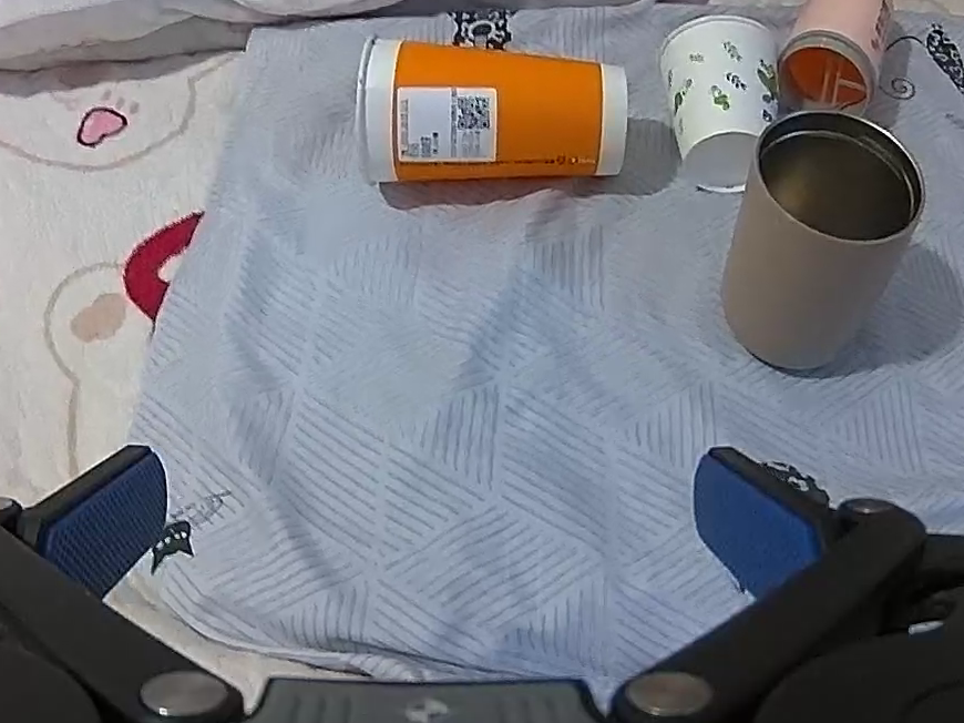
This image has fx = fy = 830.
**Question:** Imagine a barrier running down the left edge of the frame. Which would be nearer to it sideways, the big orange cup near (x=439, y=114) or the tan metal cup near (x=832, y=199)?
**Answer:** the big orange cup

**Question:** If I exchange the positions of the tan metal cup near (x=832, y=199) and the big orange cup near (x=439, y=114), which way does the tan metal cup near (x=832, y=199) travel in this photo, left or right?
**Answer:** left

